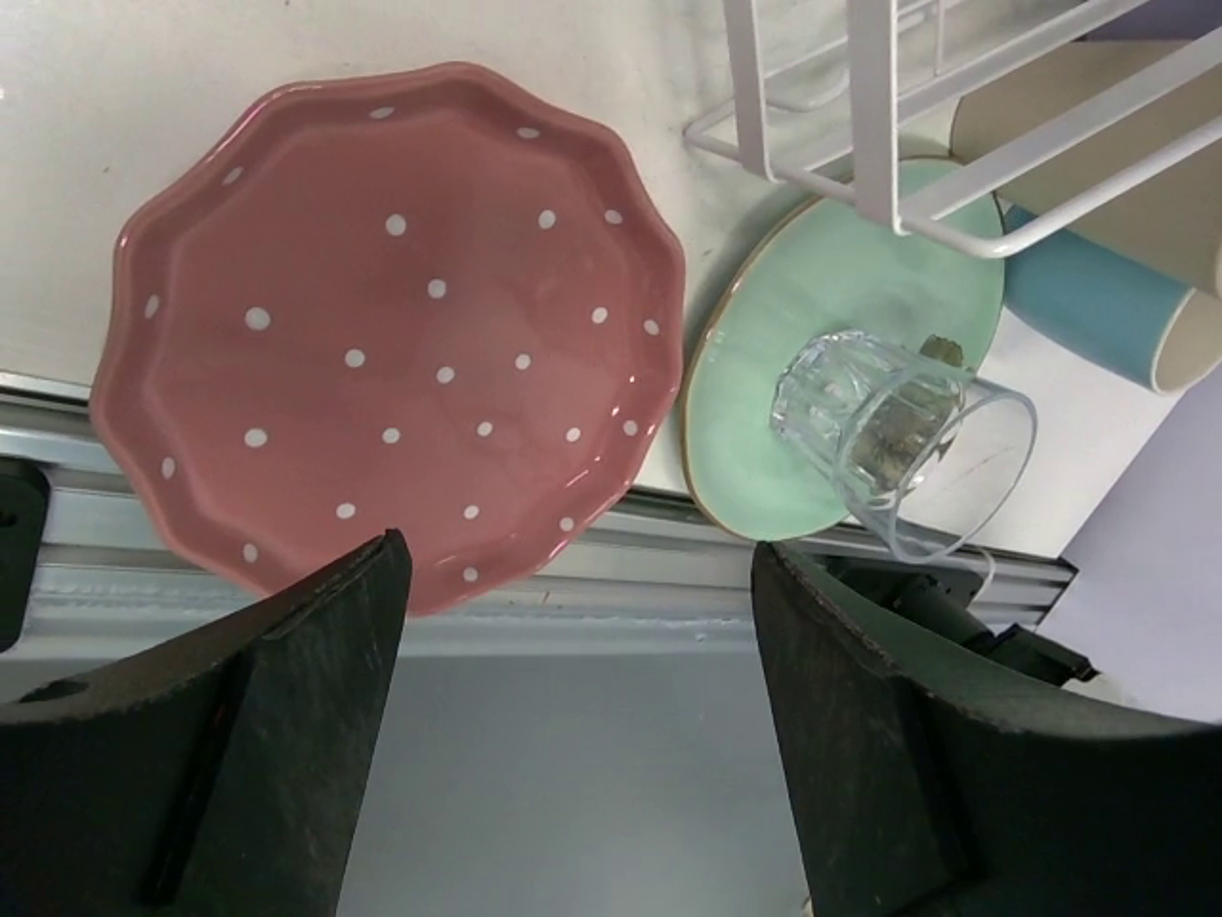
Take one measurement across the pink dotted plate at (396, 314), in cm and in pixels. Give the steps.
Actual span ≈ 19.1 cm
Edges: (114, 291), (681, 375)
Apparent span = √((681 - 114)² + (375 - 291)²) = 573 px
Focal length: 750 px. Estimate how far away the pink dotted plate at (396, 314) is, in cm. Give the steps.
Distance = focal length · actual span / apparent span = 750 · 19.1 / 573 = 25.0 cm
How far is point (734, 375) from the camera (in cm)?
33.7
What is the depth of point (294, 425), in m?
0.248
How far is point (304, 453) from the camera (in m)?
0.255
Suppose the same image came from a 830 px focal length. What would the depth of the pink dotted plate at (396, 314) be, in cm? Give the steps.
Distance = focal length · actual span / apparent span = 830 · 19.1 / 573 = 27.7 cm
